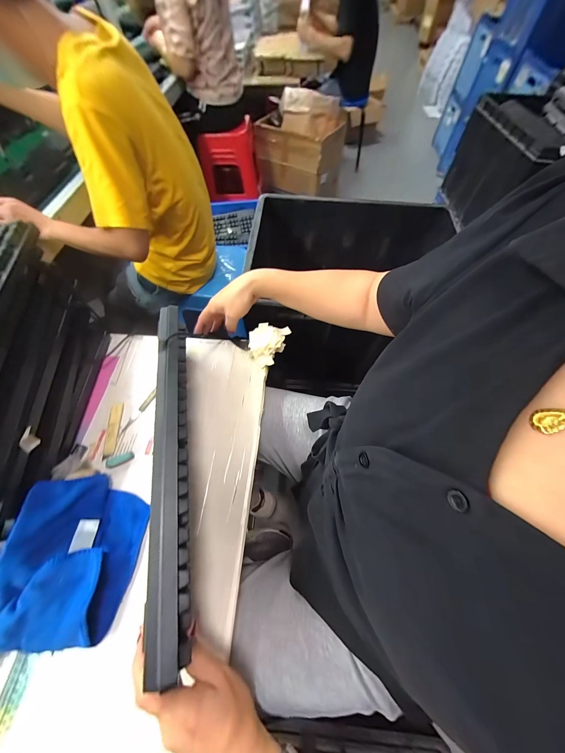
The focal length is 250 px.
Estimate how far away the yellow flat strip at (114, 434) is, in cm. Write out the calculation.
Endpoints: (118, 403), (107, 457)
Real span ≈ 9.7 cm
Span in the image = √((118 − 107)² + (457 − 403)²) = 55 px
Depth = focal length × real span ÷ span in the image = 250 × 9.7 ÷ 55 = 44.1 cm
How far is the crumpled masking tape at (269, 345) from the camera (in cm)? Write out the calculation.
Endpoints: (267, 323), (267, 367)
Real span ≈ 8.8 cm
Span in the image = 367 − 323 = 44 px
Depth = focal length × real span ÷ span in the image = 250 × 8.8 ÷ 44 = 50.0 cm
